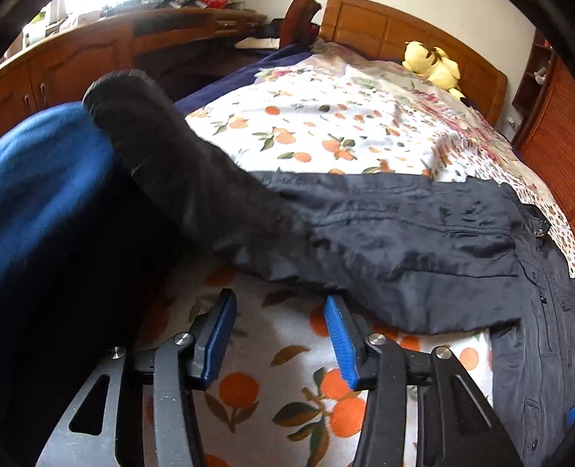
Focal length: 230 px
In camera coordinates, the spot at pixel (316, 137) has a depth of 25.8 cm.
In camera coordinates, the spot at pixel (325, 267) has a depth of 12.9 cm.
In camera coordinates, the spot at pixel (118, 192) has a depth of 8.1 cm.
In camera coordinates, the spot at pixel (184, 153) has a depth of 9.2 cm.
